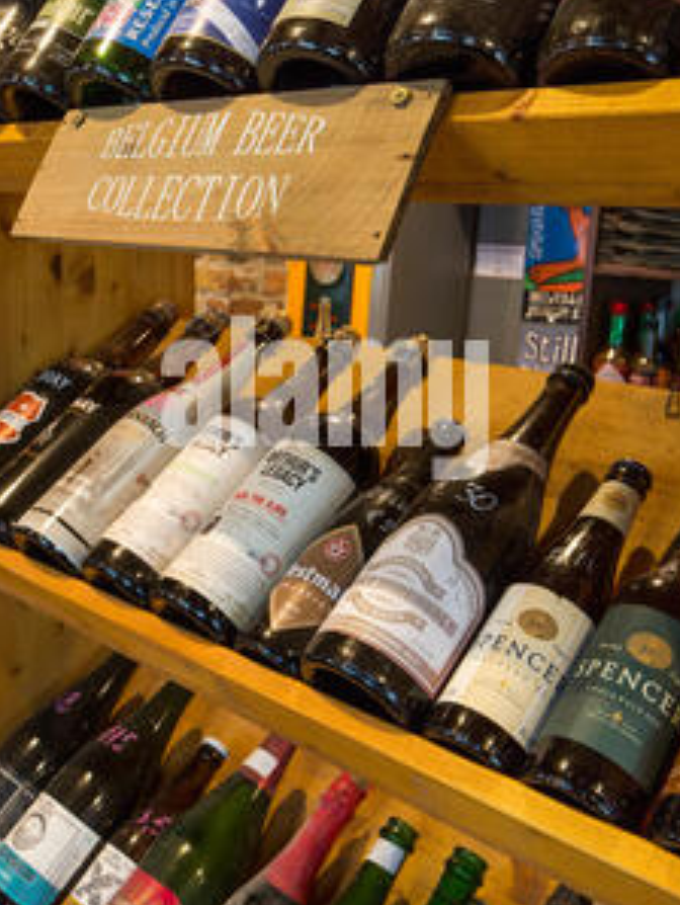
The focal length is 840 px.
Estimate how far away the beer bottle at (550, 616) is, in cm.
59.3
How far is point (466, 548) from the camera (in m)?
0.640
